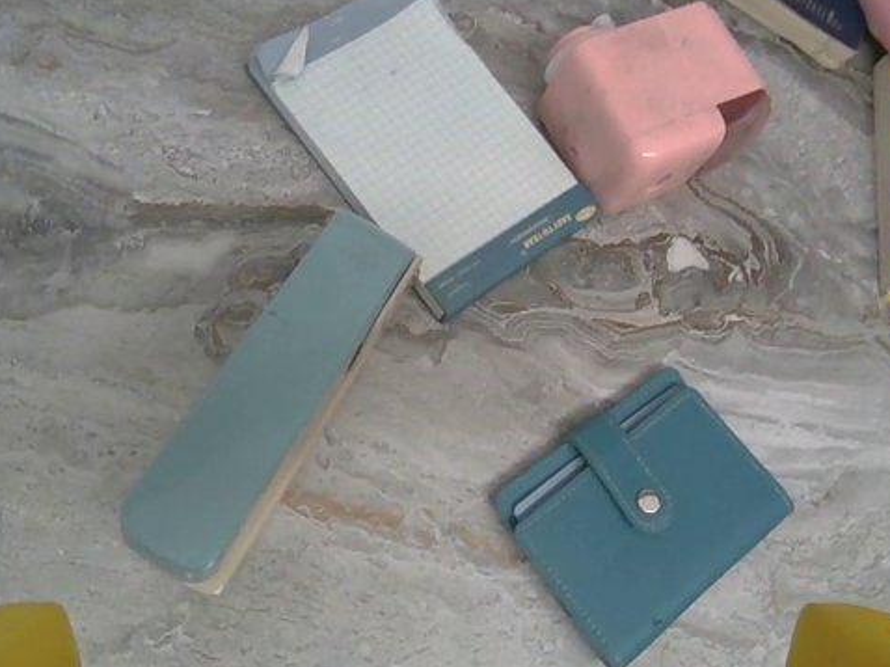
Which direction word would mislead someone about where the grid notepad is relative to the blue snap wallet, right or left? Right
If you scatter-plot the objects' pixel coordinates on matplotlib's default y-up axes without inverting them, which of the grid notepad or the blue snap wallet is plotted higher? The blue snap wallet
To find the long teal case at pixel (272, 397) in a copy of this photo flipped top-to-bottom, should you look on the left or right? Left
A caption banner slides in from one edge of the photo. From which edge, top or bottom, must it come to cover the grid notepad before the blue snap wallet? Top
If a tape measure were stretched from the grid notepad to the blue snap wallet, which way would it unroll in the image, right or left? Right
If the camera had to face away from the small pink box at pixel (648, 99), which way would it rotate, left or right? Left
